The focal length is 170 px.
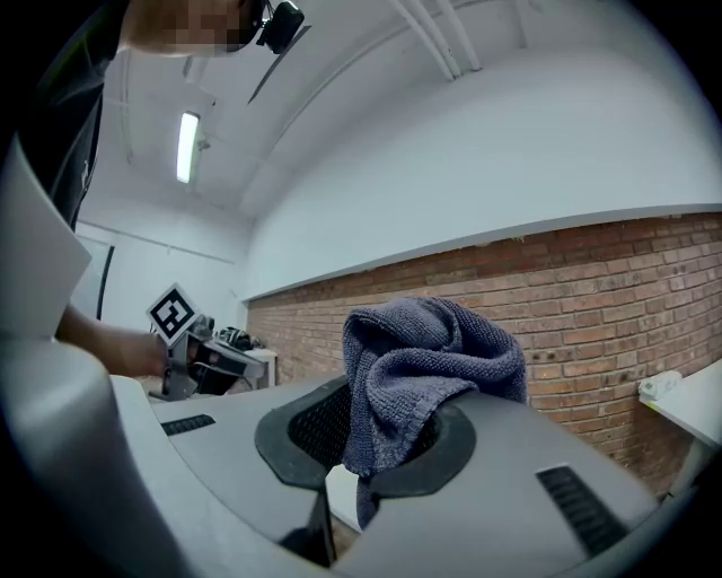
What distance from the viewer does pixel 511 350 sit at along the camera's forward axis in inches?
2.74

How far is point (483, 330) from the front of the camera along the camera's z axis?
81mm

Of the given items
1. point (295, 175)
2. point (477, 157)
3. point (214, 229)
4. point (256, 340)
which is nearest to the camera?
point (477, 157)

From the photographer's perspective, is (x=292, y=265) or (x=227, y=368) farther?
(x=292, y=265)

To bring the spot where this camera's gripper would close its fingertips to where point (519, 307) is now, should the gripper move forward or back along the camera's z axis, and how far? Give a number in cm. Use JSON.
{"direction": "forward", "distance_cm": 41.7}

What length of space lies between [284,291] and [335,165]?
1370mm

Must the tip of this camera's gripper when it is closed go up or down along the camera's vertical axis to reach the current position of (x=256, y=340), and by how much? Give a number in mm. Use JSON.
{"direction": "down", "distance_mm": 596}

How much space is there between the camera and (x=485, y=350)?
0.263ft

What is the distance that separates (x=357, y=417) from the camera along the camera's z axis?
0.083 metres

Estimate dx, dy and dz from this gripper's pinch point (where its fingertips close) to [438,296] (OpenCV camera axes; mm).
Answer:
(315, -11, 637)

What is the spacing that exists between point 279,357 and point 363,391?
75.26 inches

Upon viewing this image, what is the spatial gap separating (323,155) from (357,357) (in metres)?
2.174

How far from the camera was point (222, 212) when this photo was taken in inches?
103.07

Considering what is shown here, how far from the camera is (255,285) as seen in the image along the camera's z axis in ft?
6.929

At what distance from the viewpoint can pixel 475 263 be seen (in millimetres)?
663

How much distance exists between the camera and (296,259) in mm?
1401

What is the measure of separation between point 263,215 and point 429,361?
11.723 ft

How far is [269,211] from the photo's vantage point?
248.3 cm

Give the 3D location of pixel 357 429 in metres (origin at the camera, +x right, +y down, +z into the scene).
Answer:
(-0.008, 0.082, 0.082)

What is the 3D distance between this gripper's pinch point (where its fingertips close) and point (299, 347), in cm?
147.3

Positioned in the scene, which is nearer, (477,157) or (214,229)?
(477,157)

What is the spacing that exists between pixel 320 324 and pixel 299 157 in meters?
2.160

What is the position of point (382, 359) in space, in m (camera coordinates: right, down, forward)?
(0.006, 0.034, 0.077)

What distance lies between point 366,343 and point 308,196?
181.8 cm

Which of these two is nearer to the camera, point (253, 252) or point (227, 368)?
point (227, 368)

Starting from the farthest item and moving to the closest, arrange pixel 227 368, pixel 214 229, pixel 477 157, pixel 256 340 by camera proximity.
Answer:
pixel 214 229
pixel 256 340
pixel 477 157
pixel 227 368

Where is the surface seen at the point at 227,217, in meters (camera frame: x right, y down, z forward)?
(-2.842, -1.386, 2.678)
